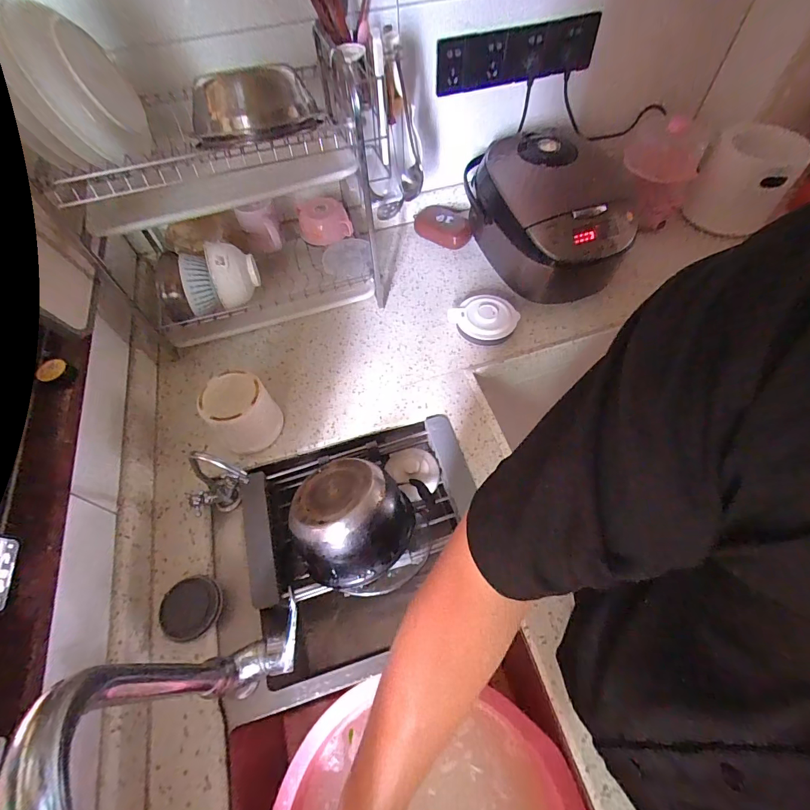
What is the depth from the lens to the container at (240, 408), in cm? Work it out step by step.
Edge pixels: (213, 377), (265, 450)
Real size across the view ~ 14.7 cm
Size in the image = sqrt((265 - 213)**2 + (450 - 377)**2) = 90 px
Focal length ~ 400 px
Distance from the camera = focal length * real size / size in the image = 400 * 14.7 / 90 = 65.3 cm
